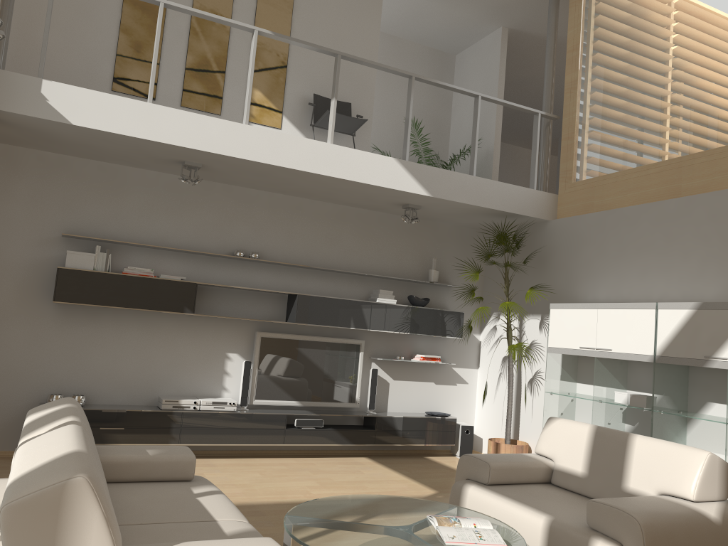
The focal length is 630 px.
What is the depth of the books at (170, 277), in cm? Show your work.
Endpoints: (159, 276), (185, 279)
Actual size ≈ 25.2 cm
Size in pixels = sqrt((185 - 159)^2 + (279 - 276)^2) = 26 px
Distance from the camera = focal length * actual size / size in pixels = 630 * 25.2 / 26 = 610.6 cm
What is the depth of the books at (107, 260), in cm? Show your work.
Endpoints: (108, 248), (106, 271)
Actual size ≈ 20.7 cm
Size in pixels = sqrt((108 - 106)^2 + (271 - 248)^2) = 23 px
Distance from the camera = focal length * actual size / size in pixels = 630 * 20.7 / 23 = 567.0 cm
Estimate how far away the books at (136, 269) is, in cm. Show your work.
Endpoints: (124, 268), (153, 271)
Actual size ≈ 27.7 cm
Size in pixels = sqrt((153 - 124)^2 + (271 - 268)^2) = 29 px
Distance from the camera = focal length * actual size / size in pixels = 630 * 27.7 / 29 = 601.8 cm
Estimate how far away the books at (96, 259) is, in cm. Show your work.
Endpoints: (97, 245), (95, 270)
Actual size ≈ 23.2 cm
Size in pixels = sqrt((97 - 95)^2 + (270 - 245)^2) = 25 px
Distance from the camera = focal length * actual size / size in pixels = 630 * 23.2 / 25 = 584.6 cm
